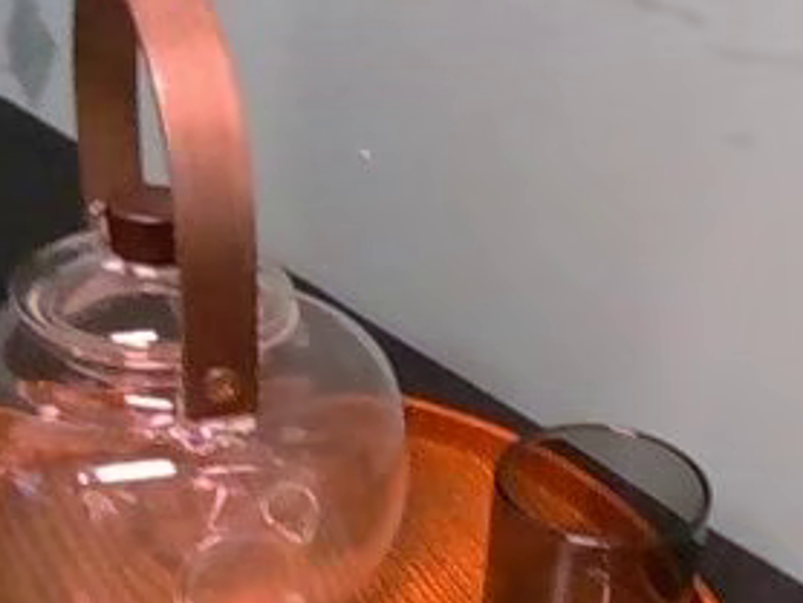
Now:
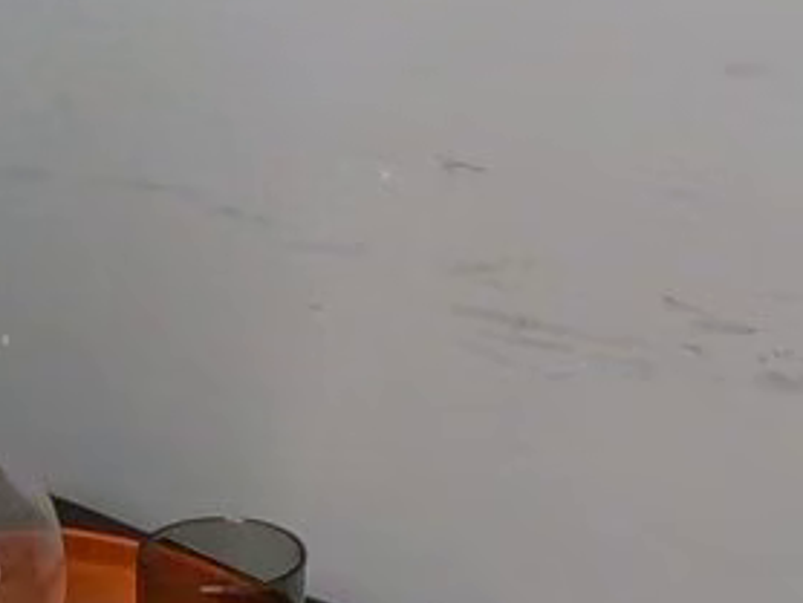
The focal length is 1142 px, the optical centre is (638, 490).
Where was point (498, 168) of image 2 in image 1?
out of view
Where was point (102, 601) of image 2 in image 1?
[450, 498]
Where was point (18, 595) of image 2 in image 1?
[348, 513]
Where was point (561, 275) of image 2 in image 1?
out of view
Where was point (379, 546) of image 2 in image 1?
[791, 472]
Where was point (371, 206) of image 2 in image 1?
out of view
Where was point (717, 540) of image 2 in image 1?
out of view
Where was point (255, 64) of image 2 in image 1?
out of view
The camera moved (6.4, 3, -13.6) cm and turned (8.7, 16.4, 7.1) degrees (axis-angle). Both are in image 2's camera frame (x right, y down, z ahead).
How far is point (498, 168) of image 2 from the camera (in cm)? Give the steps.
In image 1: out of view, so can't triangulate
Depth by eye ~ 47.6 cm
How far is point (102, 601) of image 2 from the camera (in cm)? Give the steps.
In image 1: (450, 498)
Lens distortion: small
Without the rotation = (450, 498) rotated by (-8.7, -16.4, -7.1) degrees = (96, 731)
Parallax in y = 731 - 601 = 130 px
Pixels from centre = 731 - 490 = 241 px
Depth = (focal length * move down - pixels from centre * move ahead) / parallax = (1142 * 3 - 241 * (-13.6)) / 130 = (3426 - (-3277.6)) / 130 = 6703.6 / 130 = 51.6 cm
